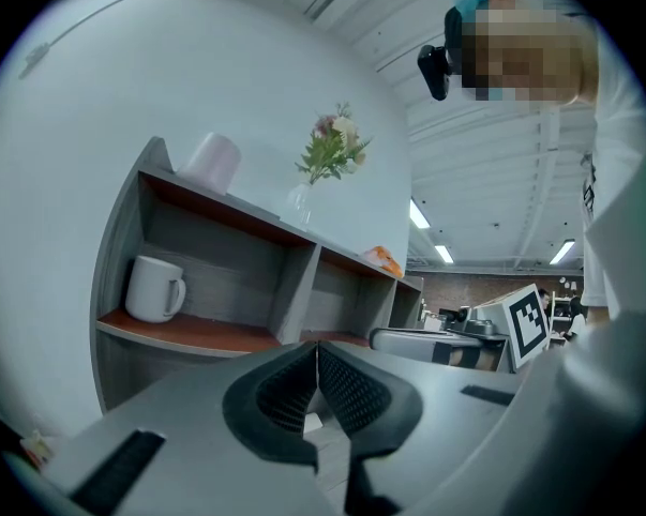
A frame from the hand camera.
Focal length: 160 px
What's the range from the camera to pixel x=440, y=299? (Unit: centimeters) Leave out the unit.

408.3

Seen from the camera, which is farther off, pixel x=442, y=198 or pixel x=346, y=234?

pixel x=442, y=198

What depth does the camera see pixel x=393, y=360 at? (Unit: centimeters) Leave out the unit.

7.2

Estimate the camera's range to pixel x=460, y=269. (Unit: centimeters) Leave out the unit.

379.0

